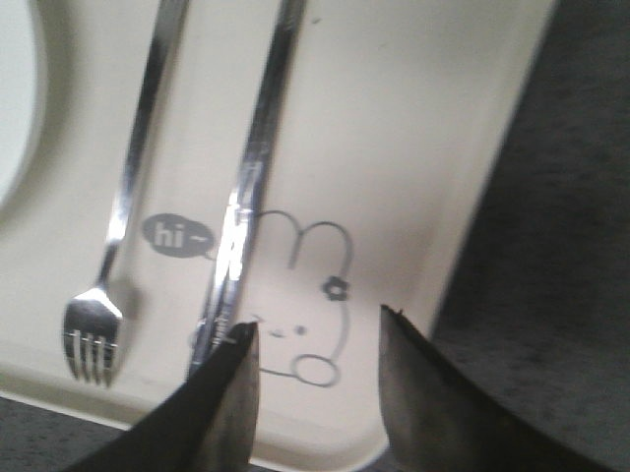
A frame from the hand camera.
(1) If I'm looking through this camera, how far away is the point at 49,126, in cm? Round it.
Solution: 20 cm
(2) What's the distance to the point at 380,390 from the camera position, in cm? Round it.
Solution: 12 cm
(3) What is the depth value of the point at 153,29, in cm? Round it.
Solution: 19 cm
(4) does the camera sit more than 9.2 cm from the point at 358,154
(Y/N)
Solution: Y
